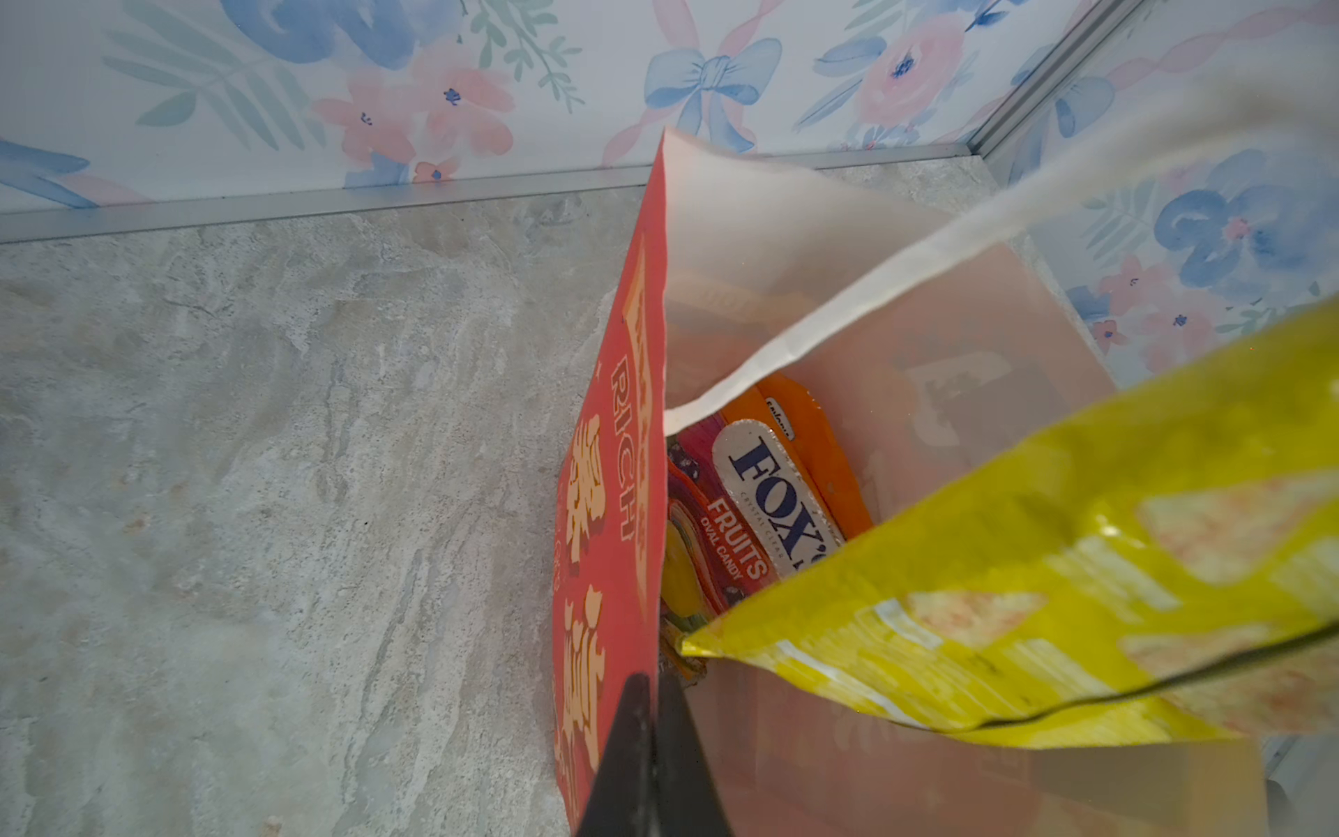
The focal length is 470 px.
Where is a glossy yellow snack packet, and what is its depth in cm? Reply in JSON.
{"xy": [1104, 594], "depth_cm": 7.9}
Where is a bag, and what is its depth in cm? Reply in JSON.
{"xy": [760, 274], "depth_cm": 16.8}
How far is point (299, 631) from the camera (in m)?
0.283
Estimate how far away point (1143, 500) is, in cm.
6.9
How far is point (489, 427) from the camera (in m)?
0.354
